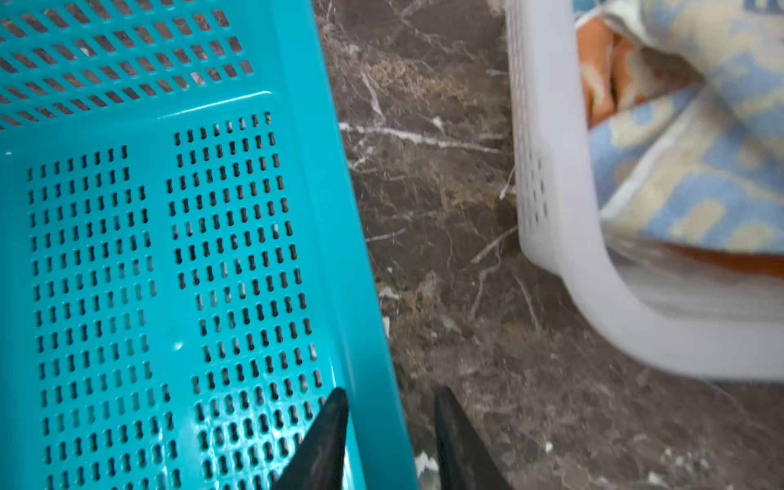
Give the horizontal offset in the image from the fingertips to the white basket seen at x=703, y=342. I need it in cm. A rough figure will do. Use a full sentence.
The left/right displacement of the white basket seen at x=703, y=342 relative to the tool tip is 9 centimeters right.

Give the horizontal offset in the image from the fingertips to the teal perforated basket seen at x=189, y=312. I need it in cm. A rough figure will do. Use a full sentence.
The left/right displacement of the teal perforated basket seen at x=189, y=312 relative to the tool tip is 12 centimeters left.

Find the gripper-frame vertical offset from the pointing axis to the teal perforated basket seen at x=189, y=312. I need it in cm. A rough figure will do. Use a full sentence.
The gripper's vertical error to the teal perforated basket seen at x=189, y=312, expressed in its own frame, is 2 centimeters down.

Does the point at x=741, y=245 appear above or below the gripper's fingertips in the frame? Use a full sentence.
In the frame, the point at x=741, y=245 is above the gripper's fingertips.

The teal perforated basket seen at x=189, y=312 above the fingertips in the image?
Yes.

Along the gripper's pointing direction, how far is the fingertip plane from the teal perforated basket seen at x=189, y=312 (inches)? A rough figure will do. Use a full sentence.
Only counting the approach direction, the teal perforated basket seen at x=189, y=312 is forward of the fingertip plane by 3 inches.

